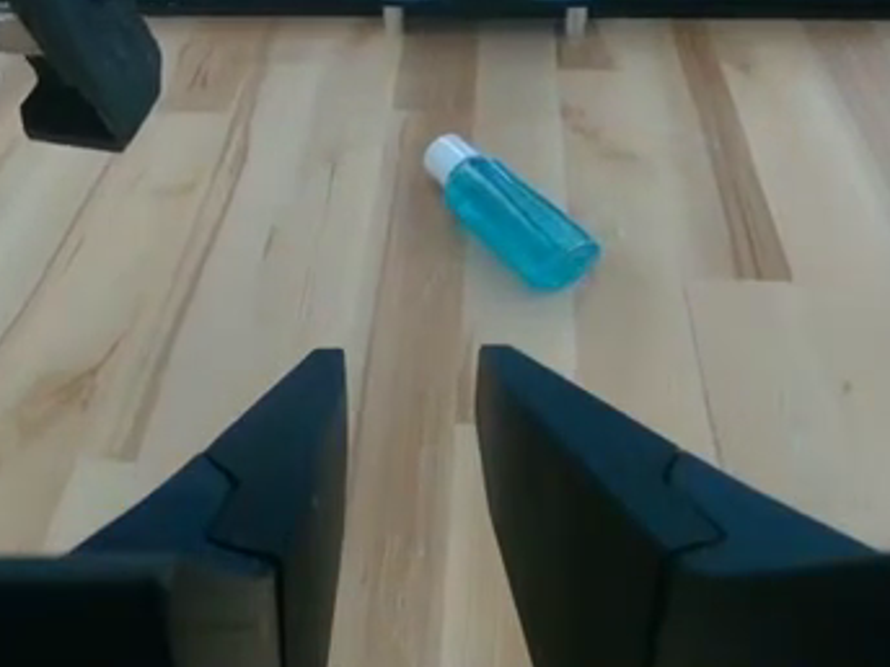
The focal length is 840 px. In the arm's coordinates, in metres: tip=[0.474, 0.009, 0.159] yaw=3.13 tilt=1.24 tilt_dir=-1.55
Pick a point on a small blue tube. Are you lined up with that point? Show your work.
Small blue tube: at (547, 249)
Where the gripper would land if it went straight down: below the picture
Error right in the picture ≈ 0.060 m
Error up in the picture ≈ 0.181 m
Picture right, in the arm's axes = (cos(yaw), sin(yaw)) = (cos(3.13), sin(3.13)) = (-1.000, 0.012)
Picture up, in the arm's axes = (-sin(yaw), cos(yaw)) = (-0.012, -1.000)
Move = error right × picture right + error up × picture up = 0.060 × (-1.000, 0.012) + 0.181 × (-0.012, -1.000) = (-0.062, -0.180) m
Target = tip + move = (0.474, 0.009) + (-0.062, -0.180) = (0.412, -0.171) m
Distance to move = √((-0.062)² + (-0.180)²) = 0.190 m
Lined up (within 0.02 m)? 0.190 ≥ 0.02, so no
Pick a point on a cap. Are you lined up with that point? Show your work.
Cap: at (448, 151)
Where the gripper would land if it went straight down: below the picture
Error right in the picture ≈ 0.027 m
Error up in the picture ≈ 0.243 m
Picture right, in the arm's axes = (cos(yaw), sin(yaw)) = (cos(3.13), sin(3.13)) = (-1.000, 0.012)
Picture up, in the arm's axes = (-sin(yaw), cos(yaw)) = (-0.012, -1.000)
Move = error right × picture right + error up × picture up = 0.027 × (-1.000, 0.012) + 0.243 × (-0.012, -1.000) = (-0.030, -0.243) m
Target = tip + move = (0.474, 0.009) + (-0.030, -0.243) = (0.444, -0.234) m
Distance to move = √((-0.030)² + (-0.243)²) = 0.245 m
Lined up (within 0.02 m)? 0.245 ≥ 0.02, so no
